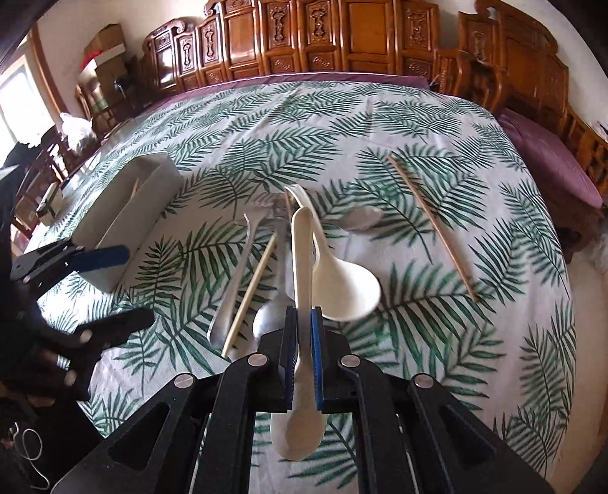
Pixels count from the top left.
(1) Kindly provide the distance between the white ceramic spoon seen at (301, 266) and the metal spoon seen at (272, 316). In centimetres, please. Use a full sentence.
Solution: distance from the white ceramic spoon seen at (301, 266) to the metal spoon seen at (272, 316) is roughly 6.3 centimetres
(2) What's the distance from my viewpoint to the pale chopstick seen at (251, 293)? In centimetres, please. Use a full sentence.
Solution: From where the picture was taken, the pale chopstick seen at (251, 293) is about 19.5 centimetres away.
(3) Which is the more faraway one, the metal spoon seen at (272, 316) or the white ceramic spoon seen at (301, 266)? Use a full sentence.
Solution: Measured from the camera, the farther of the metal spoon seen at (272, 316) and the white ceramic spoon seen at (301, 266) is the metal spoon.
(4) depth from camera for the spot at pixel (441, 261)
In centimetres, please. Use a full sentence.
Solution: The distance between the lens and the spot at pixel (441, 261) is 19.1 centimetres.
